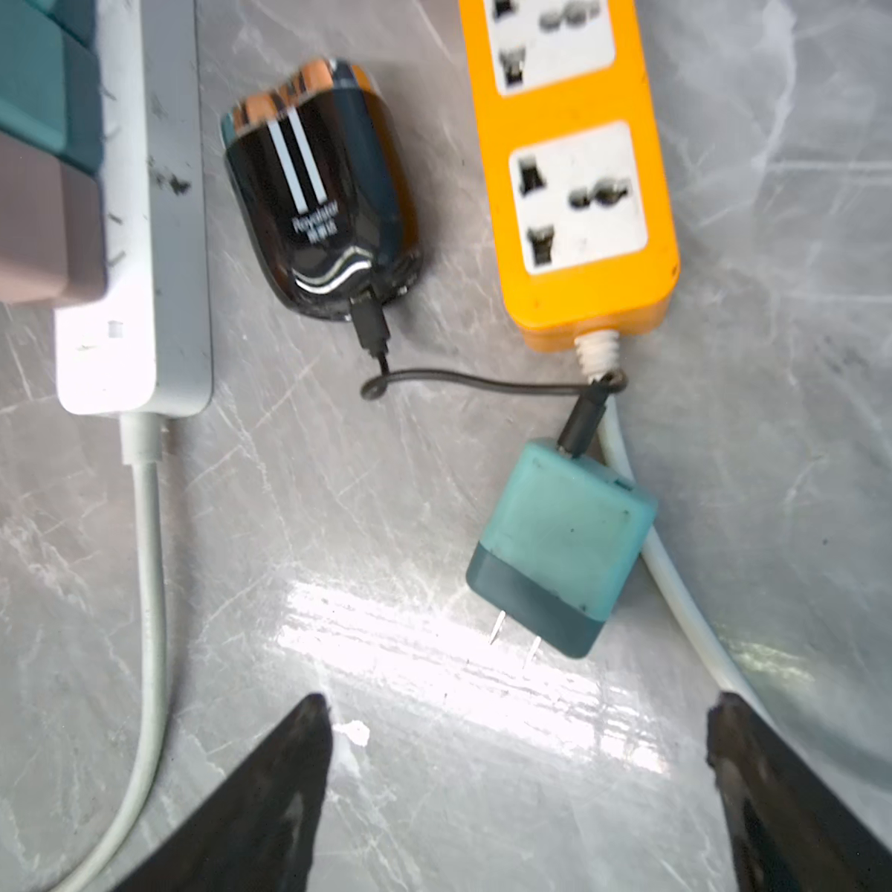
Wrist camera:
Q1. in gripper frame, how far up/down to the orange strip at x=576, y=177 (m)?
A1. Up by 0.09 m

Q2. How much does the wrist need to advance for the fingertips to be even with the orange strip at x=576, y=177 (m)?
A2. 0.09 m

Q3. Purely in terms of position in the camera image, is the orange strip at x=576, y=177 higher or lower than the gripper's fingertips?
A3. Higher

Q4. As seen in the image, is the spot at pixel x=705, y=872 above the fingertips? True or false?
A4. False

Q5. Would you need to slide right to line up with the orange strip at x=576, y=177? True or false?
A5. True

